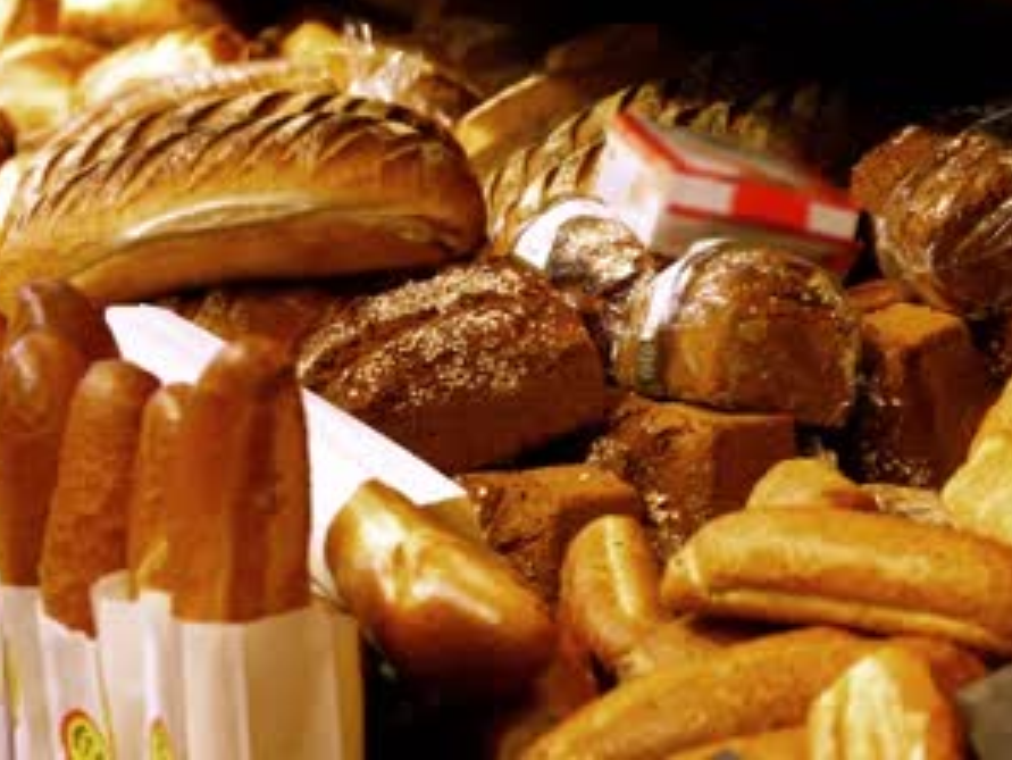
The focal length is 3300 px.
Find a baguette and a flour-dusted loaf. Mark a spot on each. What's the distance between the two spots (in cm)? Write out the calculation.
Baguette: at (870, 577), depth ≈ 172.4 cm
Flour-dusted loaf: at (236, 192), depth ≈ 221.5 cm
Difference in the image plane ≈ 43.3 cm
Depth difference = 221.5 - 172.4 = 49.1 cm
Distance = √(difference in the image plane² + depth difference²) = √(43.3² + 49.1²) = 65.5 cm
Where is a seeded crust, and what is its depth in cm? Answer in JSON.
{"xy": [461, 366], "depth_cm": 210.4}
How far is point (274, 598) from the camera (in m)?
1.71
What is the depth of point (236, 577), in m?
1.70
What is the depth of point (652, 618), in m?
1.85
